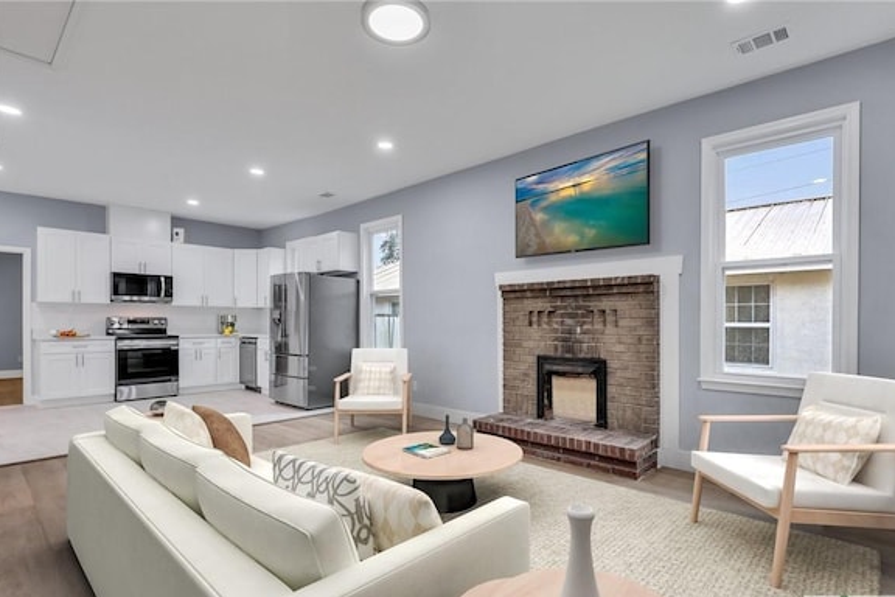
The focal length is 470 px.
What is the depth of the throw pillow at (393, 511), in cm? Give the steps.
Opposite edges: (356, 471), (378, 552)
True size ~ 22.6 cm
Size in pixels = sqrt((378 - 356)**2 + (552 - 471)**2) = 84 px
Depth = focal length * true size / size in pixels = 470 * 22.6 / 84 = 126.5 cm
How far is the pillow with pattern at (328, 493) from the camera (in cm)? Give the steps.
Opposite edges: (272, 455), (376, 549)
True size ~ 38.4 cm
Size in pixels = sqrt((376 - 272)**2 + (549 - 455)**2) = 140 px
Depth = focal length * true size / size in pixels = 470 * 38.4 / 140 = 128.9 cm
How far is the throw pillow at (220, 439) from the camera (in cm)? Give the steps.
Opposite edges: (192, 406), (250, 466)
True size ~ 37.1 cm
Size in pixels = sqrt((250 - 192)**2 + (466 - 406)**2) = 83 px
Depth = focal length * true size / size in pixels = 470 * 37.1 / 83 = 210.1 cm
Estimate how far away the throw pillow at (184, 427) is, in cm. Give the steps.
Opposite edges: (163, 411), (212, 438)
True size ~ 24.0 cm
Size in pixels = sqrt((212 - 163)**2 + (438 - 411)**2) = 56 px
Depth = focal length * true size / size in pixels = 470 * 24.0 / 56 = 201.4 cm
